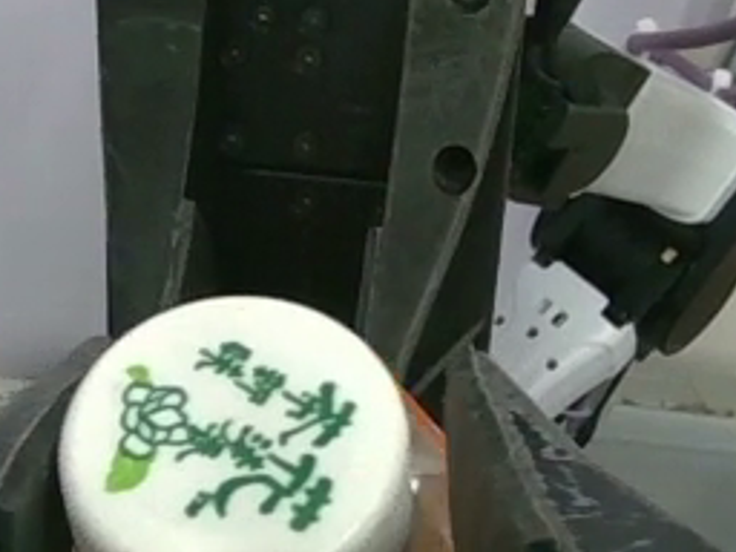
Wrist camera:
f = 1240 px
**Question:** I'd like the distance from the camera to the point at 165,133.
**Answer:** Looks like 23.0 centimeters.

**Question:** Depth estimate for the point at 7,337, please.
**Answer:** The point at 7,337 sits about 84.9 centimeters away.

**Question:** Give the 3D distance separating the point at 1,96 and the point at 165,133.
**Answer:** Looks like 53.5 centimeters.

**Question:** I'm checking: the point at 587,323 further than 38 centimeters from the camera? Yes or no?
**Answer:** yes

